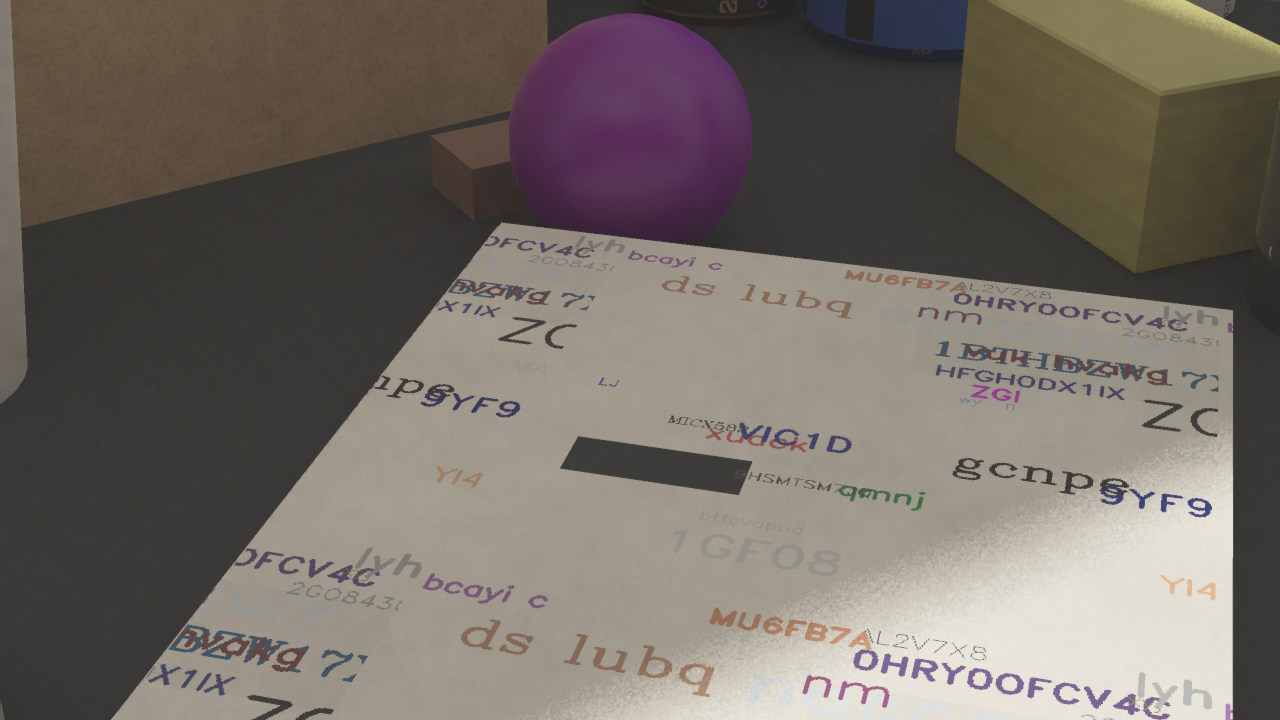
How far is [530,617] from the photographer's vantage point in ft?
0.996

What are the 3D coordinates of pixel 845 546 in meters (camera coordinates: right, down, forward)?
(0.034, 0.031, 0.321)

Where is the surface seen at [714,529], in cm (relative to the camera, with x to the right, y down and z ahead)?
(1.2, 2.8, 32.5)

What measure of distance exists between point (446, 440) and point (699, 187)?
0.110 meters

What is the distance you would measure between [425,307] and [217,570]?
10.6 centimetres

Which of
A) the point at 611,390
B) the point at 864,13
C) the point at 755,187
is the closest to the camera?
the point at 611,390

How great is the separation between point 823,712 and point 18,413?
0.195m

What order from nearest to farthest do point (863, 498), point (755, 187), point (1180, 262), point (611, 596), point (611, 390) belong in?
point (611, 596)
point (863, 498)
point (611, 390)
point (1180, 262)
point (755, 187)

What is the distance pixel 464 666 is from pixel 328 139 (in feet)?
0.823

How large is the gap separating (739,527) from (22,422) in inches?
6.23

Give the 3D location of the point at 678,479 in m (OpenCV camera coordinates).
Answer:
(0.007, 0.021, 0.339)

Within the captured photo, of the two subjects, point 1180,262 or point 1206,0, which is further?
point 1206,0

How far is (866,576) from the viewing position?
0.314m

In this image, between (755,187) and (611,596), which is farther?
(755,187)

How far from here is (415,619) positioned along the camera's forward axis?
0.994 feet

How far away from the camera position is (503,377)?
14.56 inches

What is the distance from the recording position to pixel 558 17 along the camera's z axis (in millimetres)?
612

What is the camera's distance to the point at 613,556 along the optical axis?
1.044 ft

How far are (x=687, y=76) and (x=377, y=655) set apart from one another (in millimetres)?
180

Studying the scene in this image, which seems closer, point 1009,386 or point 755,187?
point 1009,386

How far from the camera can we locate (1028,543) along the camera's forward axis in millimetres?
322

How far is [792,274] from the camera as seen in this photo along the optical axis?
1.341ft

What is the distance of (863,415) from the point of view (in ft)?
1.175
